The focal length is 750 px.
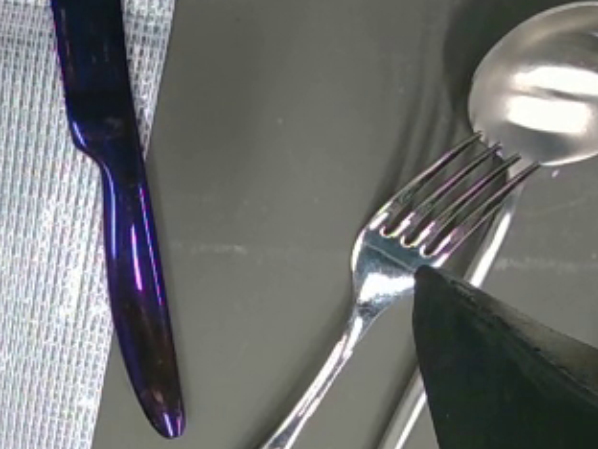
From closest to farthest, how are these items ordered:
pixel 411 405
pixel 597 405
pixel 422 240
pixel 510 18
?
pixel 597 405
pixel 510 18
pixel 422 240
pixel 411 405

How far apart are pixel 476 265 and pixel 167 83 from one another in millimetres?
108

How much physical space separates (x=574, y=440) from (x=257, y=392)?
16.4cm

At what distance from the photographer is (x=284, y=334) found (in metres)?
0.239

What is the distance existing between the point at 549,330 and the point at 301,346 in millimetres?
132

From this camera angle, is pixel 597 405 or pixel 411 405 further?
pixel 411 405

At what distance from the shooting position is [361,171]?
0.221 metres

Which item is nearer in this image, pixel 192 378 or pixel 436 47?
pixel 436 47

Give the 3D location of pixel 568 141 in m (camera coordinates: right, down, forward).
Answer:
(0.070, -0.022, 0.209)

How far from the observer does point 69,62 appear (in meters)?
0.195

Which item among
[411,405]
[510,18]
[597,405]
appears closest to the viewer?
[597,405]

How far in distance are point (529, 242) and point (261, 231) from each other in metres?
0.080

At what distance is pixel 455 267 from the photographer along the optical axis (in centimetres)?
23.6

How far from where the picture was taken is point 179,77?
0.672ft

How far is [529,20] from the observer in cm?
19.0

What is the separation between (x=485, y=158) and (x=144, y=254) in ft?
0.327

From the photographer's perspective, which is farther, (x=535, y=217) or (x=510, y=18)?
(x=535, y=217)

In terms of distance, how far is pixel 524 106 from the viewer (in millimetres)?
202

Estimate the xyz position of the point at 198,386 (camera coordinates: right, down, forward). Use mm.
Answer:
(-33, 52, 244)

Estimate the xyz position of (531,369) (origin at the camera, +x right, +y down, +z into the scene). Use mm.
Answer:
(29, 18, 102)

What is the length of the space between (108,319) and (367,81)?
10.6cm

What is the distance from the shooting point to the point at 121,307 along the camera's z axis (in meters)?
0.225

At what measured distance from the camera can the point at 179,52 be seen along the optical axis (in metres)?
0.202
